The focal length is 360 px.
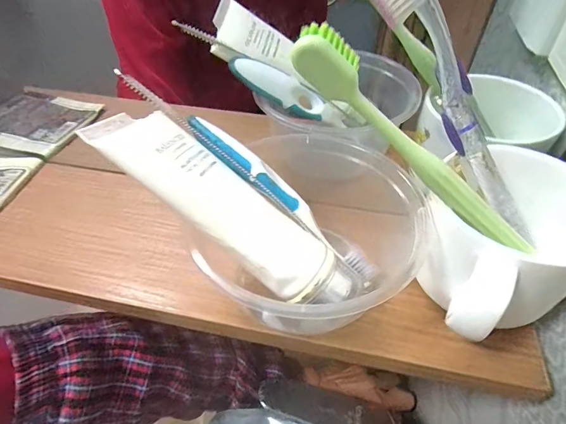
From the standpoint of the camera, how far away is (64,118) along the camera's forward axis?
33.0 cm

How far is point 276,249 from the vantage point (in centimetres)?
17.0

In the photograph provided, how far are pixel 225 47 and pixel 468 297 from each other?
202 mm

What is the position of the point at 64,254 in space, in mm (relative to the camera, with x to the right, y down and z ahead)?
(-139, 27, 230)

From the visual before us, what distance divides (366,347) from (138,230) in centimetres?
16.2

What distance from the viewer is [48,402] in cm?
23.6

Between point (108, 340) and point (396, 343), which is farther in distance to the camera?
point (108, 340)

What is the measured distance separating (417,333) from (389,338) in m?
0.02

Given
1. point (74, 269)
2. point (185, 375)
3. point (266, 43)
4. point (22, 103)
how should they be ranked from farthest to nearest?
point (22, 103), point (185, 375), point (266, 43), point (74, 269)

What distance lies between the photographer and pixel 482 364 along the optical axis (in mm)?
181

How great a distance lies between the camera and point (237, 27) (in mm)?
244

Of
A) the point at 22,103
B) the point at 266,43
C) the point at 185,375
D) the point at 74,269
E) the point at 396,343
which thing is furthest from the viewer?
the point at 22,103

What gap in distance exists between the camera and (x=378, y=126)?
0.461ft

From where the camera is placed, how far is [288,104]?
24.6 centimetres

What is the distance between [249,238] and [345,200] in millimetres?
115

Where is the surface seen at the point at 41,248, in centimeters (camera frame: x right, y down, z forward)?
(-15.6, 2.4, 23.4)

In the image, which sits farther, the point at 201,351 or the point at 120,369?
the point at 201,351

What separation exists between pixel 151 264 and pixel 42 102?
239mm

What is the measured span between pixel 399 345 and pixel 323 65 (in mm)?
145

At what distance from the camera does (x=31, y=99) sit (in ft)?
1.16

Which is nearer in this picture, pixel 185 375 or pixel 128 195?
pixel 128 195

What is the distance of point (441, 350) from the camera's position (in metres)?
0.19

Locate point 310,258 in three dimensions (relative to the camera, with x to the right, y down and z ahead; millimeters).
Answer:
(13, 22, 173)
